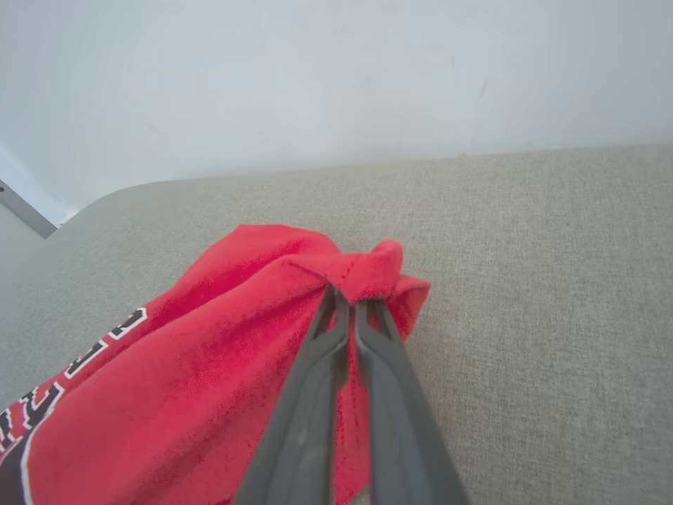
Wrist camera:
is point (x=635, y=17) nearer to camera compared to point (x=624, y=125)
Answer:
yes
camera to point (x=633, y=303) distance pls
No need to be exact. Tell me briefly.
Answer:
About 148 mm.
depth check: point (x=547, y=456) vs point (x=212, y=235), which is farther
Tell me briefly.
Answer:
Farther: point (x=212, y=235)
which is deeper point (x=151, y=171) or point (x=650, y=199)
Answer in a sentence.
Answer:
Point (x=151, y=171) is the farther one.
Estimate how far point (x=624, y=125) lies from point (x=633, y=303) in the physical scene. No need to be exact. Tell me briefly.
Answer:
Estimated: 310 mm.
